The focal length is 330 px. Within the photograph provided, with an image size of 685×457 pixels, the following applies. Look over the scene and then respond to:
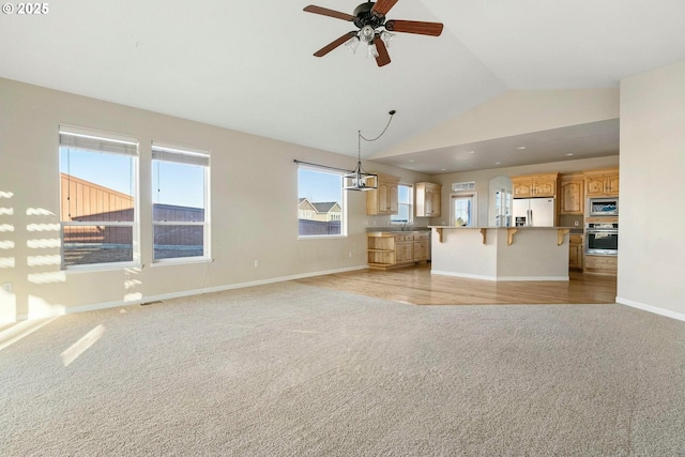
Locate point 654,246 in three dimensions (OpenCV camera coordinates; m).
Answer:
(3.99, 0.23, 4.26)

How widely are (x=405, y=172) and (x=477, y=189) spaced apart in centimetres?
215

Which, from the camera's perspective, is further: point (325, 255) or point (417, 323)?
point (325, 255)

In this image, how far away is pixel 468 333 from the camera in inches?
135

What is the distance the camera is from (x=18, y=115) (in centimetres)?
376

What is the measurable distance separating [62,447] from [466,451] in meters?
2.04

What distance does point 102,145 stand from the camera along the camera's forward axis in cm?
438

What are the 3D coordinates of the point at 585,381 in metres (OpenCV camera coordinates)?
(1.74, 1.09, 2.38)

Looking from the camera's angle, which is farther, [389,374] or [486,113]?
[486,113]

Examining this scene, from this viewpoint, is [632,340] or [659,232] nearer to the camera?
[632,340]

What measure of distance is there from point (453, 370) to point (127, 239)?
4525 mm

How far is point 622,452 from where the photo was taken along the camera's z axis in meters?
1.65

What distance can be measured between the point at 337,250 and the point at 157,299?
3.83 m

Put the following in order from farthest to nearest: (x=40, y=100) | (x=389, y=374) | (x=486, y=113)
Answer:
1. (x=486, y=113)
2. (x=40, y=100)
3. (x=389, y=374)

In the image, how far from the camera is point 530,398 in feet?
7.07

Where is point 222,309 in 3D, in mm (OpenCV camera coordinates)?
(-1559, 1053, 4309)

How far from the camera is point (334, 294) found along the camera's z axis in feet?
17.1

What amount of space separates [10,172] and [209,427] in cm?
391

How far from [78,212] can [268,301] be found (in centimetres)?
268

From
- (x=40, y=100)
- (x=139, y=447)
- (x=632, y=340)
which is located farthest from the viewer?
(x=40, y=100)

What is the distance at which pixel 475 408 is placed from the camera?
204cm

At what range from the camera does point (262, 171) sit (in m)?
6.09

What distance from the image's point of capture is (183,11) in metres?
3.28
